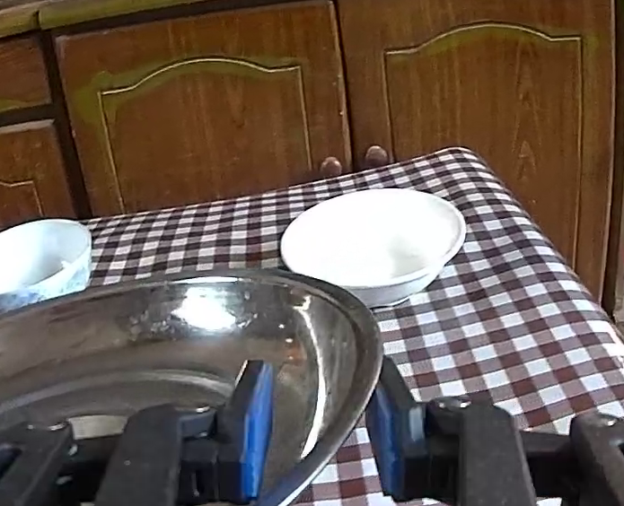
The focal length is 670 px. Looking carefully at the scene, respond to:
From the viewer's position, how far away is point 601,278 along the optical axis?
97.3 centimetres

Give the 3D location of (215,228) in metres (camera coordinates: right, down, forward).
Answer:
(-0.103, -0.026, 0.709)

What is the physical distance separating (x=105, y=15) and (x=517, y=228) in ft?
1.848

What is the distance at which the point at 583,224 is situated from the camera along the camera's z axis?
92.5 centimetres

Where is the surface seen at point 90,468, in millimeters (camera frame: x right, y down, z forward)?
(-30, 29, 83)

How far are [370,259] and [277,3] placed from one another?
0.378 metres

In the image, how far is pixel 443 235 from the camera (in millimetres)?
560

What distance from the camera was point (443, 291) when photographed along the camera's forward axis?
55.3 cm

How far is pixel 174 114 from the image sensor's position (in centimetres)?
85.2

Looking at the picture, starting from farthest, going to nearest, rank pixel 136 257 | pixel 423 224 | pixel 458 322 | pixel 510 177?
pixel 510 177
pixel 136 257
pixel 423 224
pixel 458 322

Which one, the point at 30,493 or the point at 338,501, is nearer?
the point at 30,493

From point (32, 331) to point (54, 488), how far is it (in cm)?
15.3

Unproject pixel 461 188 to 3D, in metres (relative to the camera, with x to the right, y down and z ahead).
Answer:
(0.163, -0.069, 0.713)

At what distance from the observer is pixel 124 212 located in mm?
914

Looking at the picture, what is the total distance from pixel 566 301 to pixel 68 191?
2.296 feet

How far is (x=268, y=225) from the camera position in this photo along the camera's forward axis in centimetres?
69.8

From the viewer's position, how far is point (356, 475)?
0.388 meters

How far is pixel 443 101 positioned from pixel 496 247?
31.1 cm

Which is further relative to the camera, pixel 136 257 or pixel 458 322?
pixel 136 257

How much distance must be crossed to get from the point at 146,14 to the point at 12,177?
0.318 meters

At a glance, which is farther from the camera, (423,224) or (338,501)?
(423,224)

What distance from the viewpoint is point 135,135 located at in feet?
2.840

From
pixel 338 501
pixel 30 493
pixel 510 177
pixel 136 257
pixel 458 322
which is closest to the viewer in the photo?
pixel 30 493
